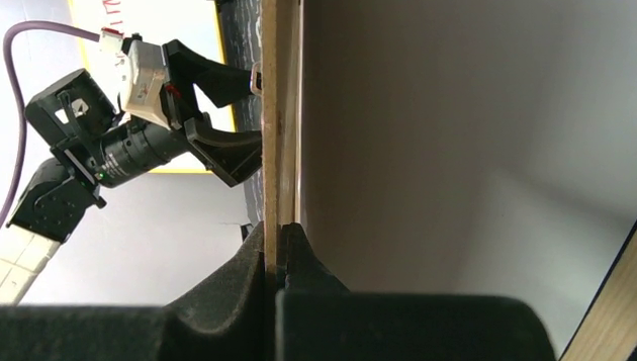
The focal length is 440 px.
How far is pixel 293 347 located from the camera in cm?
3.1

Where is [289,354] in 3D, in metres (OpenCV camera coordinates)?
(-0.002, 0.012, 0.031)

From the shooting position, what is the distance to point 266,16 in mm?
93

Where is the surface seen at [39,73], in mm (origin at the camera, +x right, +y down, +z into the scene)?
(-474, -182, 720)

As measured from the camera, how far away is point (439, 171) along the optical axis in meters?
0.211

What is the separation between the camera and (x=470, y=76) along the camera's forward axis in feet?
0.612

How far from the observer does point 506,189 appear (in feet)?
0.607

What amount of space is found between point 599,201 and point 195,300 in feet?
0.448

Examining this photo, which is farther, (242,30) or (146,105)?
(242,30)

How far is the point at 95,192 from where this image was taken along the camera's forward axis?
447 mm

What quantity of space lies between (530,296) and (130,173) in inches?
15.28

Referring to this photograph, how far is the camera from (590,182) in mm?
151

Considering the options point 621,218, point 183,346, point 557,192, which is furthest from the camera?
point 557,192

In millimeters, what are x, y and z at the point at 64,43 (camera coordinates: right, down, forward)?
(-430, -231, 717)

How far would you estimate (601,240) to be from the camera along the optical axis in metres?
0.151

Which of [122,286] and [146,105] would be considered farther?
[122,286]

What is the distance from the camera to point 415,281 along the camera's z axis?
0.241 metres

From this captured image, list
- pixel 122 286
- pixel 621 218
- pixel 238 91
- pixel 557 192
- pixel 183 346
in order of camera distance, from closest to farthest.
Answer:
pixel 183 346, pixel 621 218, pixel 557 192, pixel 238 91, pixel 122 286

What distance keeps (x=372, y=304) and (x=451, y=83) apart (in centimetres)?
17.7

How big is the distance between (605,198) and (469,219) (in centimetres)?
6.5

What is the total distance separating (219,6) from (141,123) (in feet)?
1.039

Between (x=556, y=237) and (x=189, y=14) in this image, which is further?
(x=189, y=14)

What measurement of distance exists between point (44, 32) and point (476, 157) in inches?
30.25
